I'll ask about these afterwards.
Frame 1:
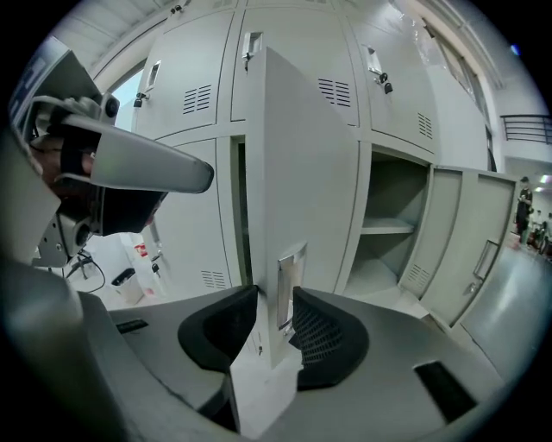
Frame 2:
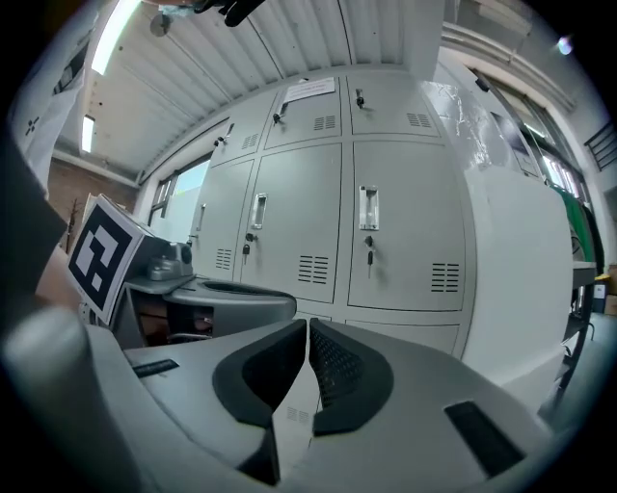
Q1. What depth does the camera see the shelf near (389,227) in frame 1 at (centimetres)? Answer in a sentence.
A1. The shelf near (389,227) in frame 1 is at a depth of 33.0 cm.

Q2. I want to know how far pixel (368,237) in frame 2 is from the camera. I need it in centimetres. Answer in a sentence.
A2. Along the camera's viewing axis, pixel (368,237) in frame 2 is 27.8 cm out.

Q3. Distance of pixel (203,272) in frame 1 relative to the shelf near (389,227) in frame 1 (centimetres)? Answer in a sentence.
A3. The distance of the shelf near (389,227) in frame 1 from pixel (203,272) in frame 1 is about 56.6 cm.

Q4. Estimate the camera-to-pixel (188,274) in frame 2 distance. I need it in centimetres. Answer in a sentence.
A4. The camera sees pixel (188,274) in frame 2 at a depth of 11.6 cm.

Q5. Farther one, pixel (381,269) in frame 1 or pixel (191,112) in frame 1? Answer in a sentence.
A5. As for pixel (381,269) in frame 1 and pixel (191,112) in frame 1, the farther away is pixel (381,269) in frame 1.

